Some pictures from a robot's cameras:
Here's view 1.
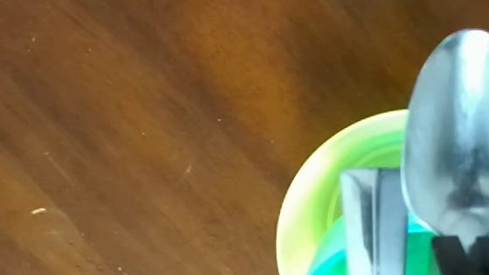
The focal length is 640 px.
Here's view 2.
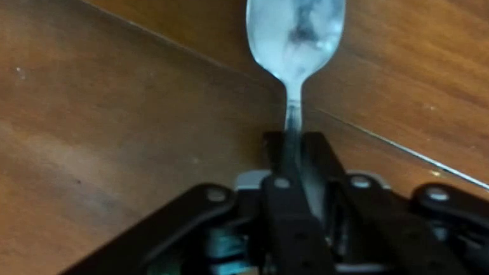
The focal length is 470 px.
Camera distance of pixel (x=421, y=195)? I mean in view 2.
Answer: Approximately 13 cm
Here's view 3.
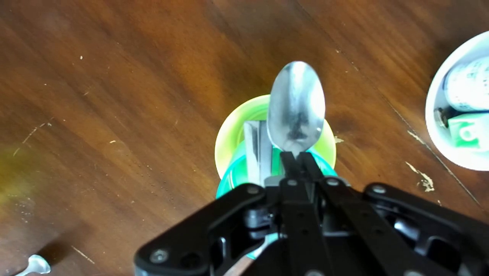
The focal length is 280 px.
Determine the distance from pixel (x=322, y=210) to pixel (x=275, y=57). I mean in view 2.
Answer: Approximately 6 cm
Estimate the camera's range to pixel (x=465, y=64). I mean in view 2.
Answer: Approximately 19 cm
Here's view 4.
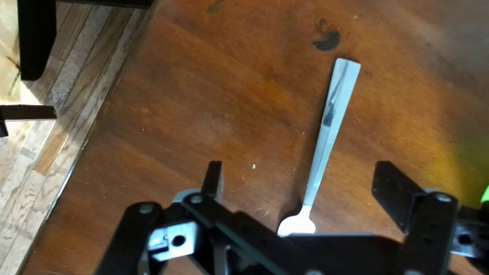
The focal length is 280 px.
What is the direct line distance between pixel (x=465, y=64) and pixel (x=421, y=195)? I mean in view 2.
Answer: Approximately 9 cm
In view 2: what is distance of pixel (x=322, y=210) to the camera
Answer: Approximately 14 cm
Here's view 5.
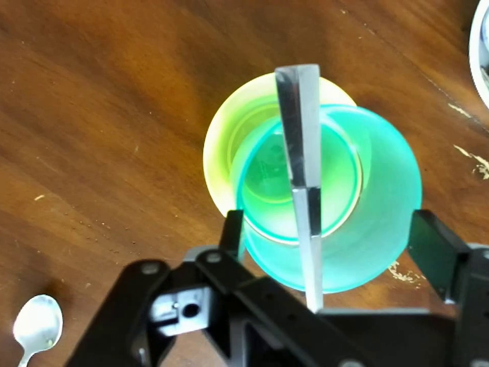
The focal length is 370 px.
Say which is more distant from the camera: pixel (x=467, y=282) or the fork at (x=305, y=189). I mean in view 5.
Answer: The fork at (x=305, y=189)
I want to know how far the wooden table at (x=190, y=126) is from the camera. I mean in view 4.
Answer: Approximately 21 cm
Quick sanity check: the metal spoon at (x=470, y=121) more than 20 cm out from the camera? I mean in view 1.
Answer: No
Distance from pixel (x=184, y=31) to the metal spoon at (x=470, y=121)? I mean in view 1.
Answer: Approximately 19 cm
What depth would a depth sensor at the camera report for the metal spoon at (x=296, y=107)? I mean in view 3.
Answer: Approximately 16 cm
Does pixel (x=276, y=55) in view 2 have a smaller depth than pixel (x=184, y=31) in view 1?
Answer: Yes
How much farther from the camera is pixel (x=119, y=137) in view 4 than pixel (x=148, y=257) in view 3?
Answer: 12 cm
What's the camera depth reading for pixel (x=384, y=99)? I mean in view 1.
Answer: Approximately 31 cm
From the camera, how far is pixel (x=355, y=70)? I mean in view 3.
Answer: Approximately 31 cm
